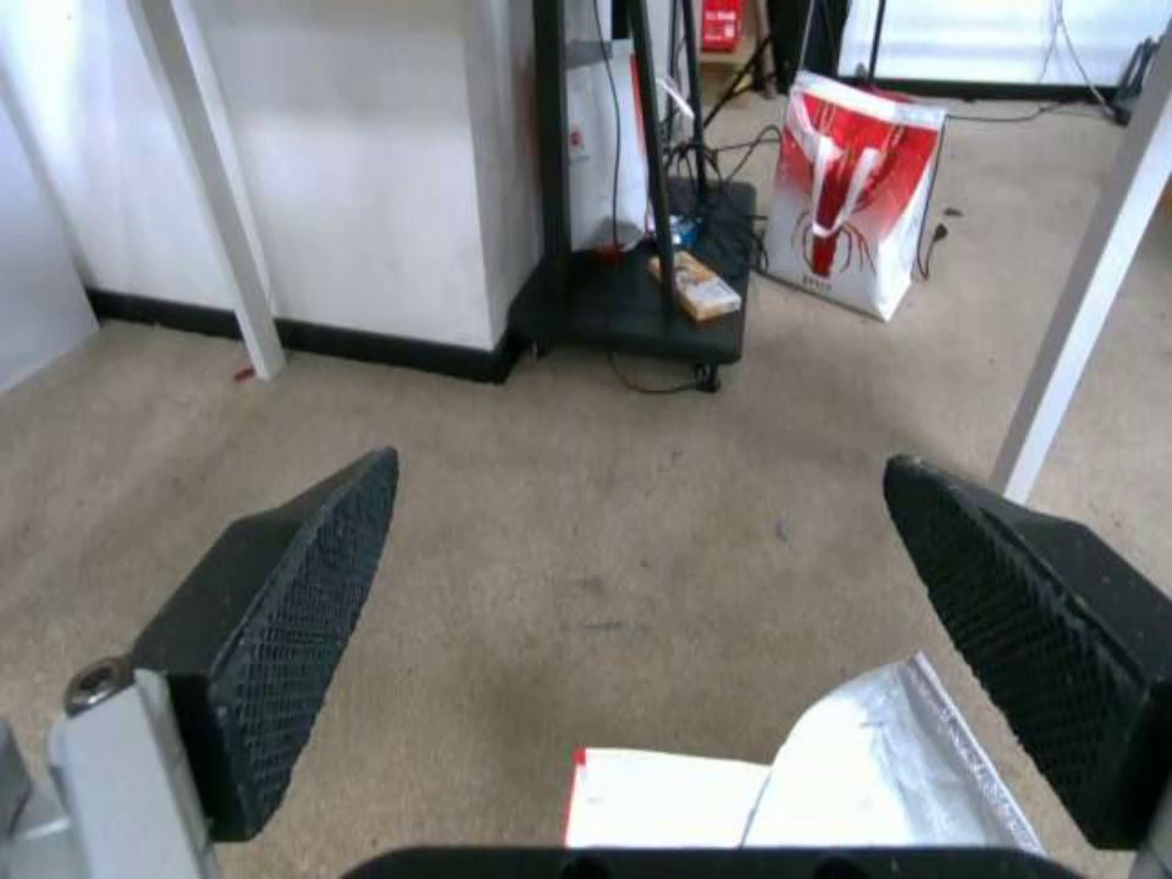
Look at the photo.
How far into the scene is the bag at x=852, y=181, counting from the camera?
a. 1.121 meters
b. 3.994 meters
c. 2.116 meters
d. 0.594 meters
a
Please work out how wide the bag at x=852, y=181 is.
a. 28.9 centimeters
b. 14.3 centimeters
a
